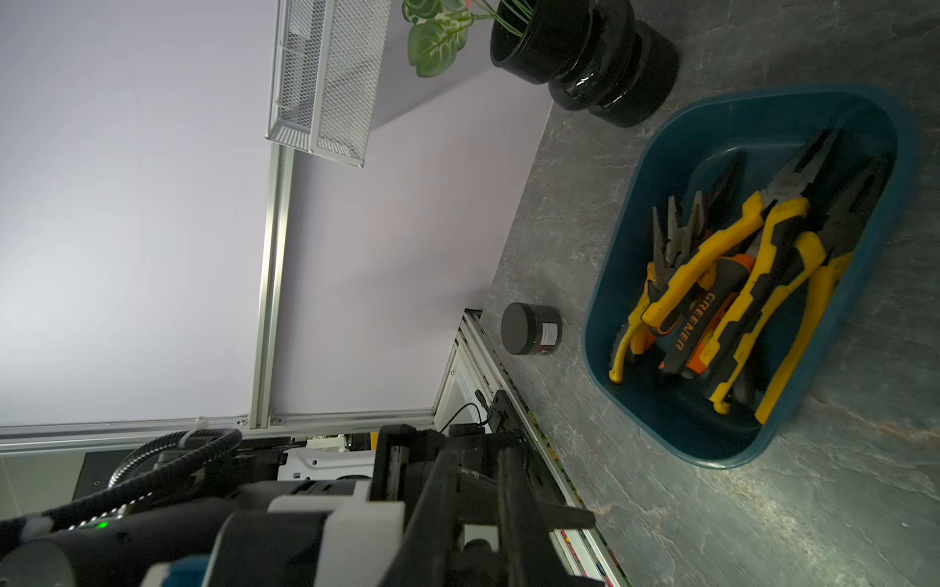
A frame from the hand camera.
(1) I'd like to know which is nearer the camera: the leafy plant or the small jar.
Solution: leafy plant
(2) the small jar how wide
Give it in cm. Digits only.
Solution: 8.3
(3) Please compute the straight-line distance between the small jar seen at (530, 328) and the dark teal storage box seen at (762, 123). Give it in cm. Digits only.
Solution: 28.8
